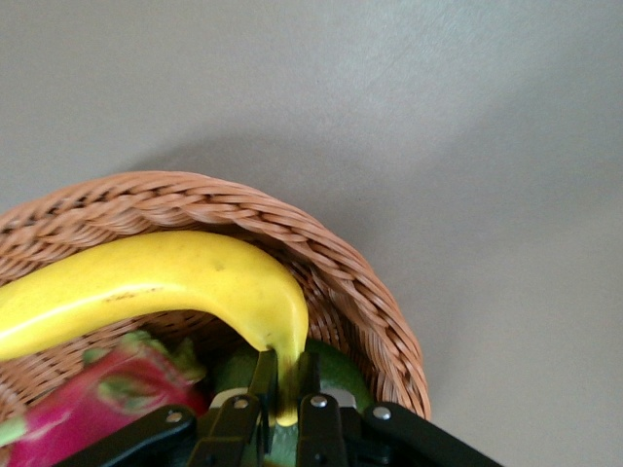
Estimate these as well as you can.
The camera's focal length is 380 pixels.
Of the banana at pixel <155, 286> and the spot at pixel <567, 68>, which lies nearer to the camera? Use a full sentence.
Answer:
The banana at pixel <155, 286> and the spot at pixel <567, 68> differ in depth, and the closer of them is the banana at pixel <155, 286>.
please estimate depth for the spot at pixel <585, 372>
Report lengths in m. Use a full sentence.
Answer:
From where the picture was taken, the spot at pixel <585, 372> is about 0.251 metres away.
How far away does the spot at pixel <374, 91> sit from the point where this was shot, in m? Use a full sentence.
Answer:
Measured from the camera, the spot at pixel <374, 91> is 0.216 metres away.
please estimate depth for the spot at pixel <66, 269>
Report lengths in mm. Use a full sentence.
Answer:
The distance between the lens and the spot at pixel <66, 269> is 172 millimetres.
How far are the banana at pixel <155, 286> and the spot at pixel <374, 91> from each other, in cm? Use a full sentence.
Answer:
A string stretched from the banana at pixel <155, 286> to the spot at pixel <374, 91> would measure 15.6 centimetres.
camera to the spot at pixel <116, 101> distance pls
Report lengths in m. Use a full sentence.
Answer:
Seen from the camera, the spot at pixel <116, 101> lies at a depth of 0.220 metres.
